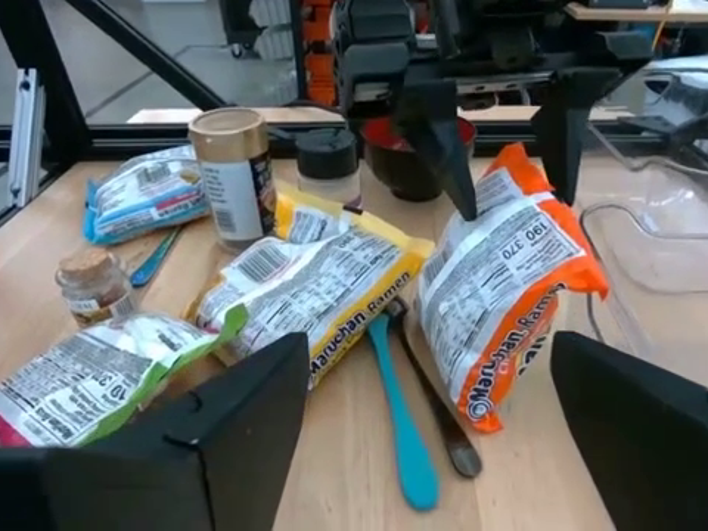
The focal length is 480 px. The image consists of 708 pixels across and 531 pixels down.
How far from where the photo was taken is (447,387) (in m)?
0.271

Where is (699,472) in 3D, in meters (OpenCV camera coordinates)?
(0.046, 0.028, 0.060)

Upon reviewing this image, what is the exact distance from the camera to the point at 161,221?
450mm

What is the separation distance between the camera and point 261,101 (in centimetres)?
293.1

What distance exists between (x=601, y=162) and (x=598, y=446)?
42.2 cm

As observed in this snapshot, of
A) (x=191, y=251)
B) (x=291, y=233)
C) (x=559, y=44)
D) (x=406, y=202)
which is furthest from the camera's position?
(x=406, y=202)

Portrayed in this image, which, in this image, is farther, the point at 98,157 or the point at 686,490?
the point at 98,157

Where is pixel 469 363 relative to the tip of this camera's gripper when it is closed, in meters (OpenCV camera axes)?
(0.045, 0.034, 0.145)

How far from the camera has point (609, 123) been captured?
589 millimetres

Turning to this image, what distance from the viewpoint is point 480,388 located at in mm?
258

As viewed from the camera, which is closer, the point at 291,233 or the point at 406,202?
the point at 291,233

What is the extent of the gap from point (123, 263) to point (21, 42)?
0.297 meters

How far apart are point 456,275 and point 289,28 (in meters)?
2.547

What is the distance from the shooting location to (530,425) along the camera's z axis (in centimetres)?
27.1

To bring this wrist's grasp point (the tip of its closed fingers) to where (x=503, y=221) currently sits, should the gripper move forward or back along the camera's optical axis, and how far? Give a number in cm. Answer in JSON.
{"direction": "forward", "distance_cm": 15.0}

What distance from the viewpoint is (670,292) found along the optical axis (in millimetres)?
358

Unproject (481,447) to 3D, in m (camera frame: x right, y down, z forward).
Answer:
(0.072, 0.102, 0.262)

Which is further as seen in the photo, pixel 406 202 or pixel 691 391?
pixel 406 202

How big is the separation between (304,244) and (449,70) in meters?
0.149

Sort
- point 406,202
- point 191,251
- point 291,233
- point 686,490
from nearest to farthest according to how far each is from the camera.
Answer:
point 686,490 < point 291,233 < point 191,251 < point 406,202

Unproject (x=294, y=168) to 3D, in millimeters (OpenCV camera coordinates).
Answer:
(-69, -113, 564)

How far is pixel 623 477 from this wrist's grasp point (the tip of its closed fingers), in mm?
45

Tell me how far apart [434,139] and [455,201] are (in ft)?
0.117

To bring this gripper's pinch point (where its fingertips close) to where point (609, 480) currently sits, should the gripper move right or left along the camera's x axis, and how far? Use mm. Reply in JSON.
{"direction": "right", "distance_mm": 28}

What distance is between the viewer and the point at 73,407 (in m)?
0.215

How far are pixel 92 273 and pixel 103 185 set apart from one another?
0.177 meters

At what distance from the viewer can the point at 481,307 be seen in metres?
0.244
